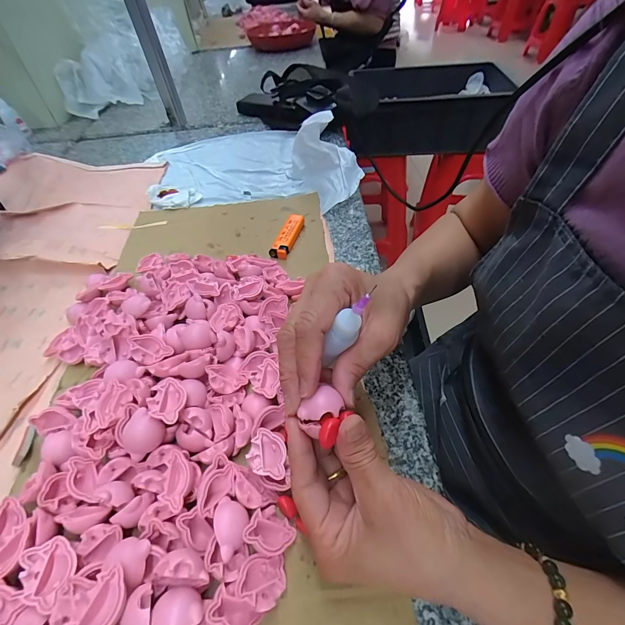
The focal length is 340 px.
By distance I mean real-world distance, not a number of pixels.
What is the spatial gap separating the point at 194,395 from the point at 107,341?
0.314 feet

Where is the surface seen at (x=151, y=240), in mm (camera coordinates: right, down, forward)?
(-223, -100, 466)

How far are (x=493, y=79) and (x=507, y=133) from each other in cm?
136.4

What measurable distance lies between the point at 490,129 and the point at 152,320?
1253mm

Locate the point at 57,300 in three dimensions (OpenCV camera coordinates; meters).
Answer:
(-0.311, -0.015, 0.409)

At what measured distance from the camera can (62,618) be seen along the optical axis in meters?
0.183

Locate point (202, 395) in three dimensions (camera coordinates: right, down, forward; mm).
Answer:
(-92, 69, 280)

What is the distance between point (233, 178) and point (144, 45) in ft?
0.950

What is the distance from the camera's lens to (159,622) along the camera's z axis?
18.0 cm

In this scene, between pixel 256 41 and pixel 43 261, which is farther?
pixel 256 41

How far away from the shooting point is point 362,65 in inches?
59.18

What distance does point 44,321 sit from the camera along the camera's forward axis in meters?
0.388

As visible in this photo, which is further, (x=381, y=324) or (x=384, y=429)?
(x=384, y=429)

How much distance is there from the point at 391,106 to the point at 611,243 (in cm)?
102.5

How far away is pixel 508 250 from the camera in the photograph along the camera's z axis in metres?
0.254

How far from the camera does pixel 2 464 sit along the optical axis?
0.281m

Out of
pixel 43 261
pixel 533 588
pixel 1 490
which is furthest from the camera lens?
pixel 43 261

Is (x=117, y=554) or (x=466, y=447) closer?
(x=117, y=554)

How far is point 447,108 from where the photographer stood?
1068 millimetres

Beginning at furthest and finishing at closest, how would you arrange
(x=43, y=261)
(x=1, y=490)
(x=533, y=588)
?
1. (x=43, y=261)
2. (x=1, y=490)
3. (x=533, y=588)

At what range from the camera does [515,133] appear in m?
0.265

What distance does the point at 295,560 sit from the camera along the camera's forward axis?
223 mm

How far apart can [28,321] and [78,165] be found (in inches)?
16.02
